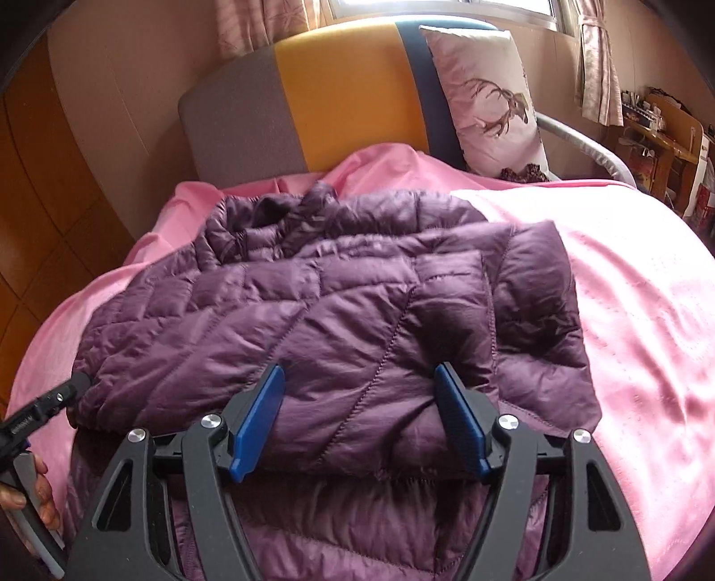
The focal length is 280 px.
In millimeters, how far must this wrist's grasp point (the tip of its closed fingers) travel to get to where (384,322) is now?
29

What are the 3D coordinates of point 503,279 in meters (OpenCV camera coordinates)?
(0.090, -0.012, 0.152)

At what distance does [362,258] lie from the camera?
0.583 ft

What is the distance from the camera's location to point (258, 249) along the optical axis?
0.812ft

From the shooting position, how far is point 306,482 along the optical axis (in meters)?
0.122

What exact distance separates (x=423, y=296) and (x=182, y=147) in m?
1.267

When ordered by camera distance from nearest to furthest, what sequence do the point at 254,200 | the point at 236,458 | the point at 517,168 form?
the point at 236,458
the point at 254,200
the point at 517,168

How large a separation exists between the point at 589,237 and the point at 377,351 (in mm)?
260

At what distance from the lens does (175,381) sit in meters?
0.133

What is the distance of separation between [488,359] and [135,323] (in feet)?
0.852

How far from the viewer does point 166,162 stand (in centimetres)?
91.8

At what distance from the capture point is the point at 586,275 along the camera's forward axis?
0.594 ft

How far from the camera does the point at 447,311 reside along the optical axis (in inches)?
5.00

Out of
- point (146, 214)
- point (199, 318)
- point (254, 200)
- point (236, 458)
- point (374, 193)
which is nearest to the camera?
point (236, 458)

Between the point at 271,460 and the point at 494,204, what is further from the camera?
the point at 494,204

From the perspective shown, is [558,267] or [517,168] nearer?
[558,267]

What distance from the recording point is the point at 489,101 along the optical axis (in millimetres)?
544

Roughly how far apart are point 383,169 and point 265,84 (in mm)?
467

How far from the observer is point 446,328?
0.125 meters

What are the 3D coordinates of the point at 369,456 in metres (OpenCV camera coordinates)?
(0.006, 0.068, 0.105)

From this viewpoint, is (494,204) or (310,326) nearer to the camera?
(310,326)

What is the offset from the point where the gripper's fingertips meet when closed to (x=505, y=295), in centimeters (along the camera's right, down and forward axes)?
(8.8, -3.8, 1.9)

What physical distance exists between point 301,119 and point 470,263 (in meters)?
0.774

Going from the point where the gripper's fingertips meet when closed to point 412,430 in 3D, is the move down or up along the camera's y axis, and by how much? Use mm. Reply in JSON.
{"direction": "down", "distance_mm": 20}

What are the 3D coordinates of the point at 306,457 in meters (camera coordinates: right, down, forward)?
(-0.022, 0.071, 0.108)

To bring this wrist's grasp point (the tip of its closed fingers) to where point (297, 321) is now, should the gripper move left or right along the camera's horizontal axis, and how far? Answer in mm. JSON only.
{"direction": "left", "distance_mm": 34}
